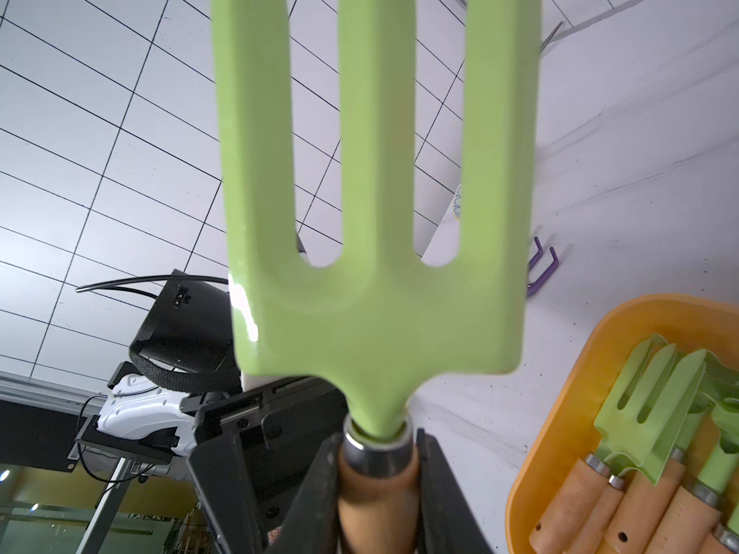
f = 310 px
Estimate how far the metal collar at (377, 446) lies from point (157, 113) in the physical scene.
77.0cm

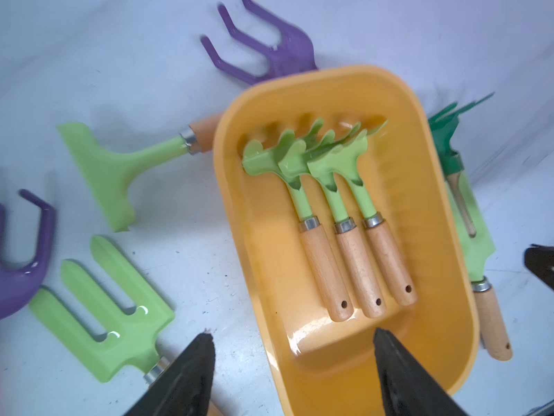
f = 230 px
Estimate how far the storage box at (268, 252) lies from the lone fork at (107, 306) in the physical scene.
13.3cm

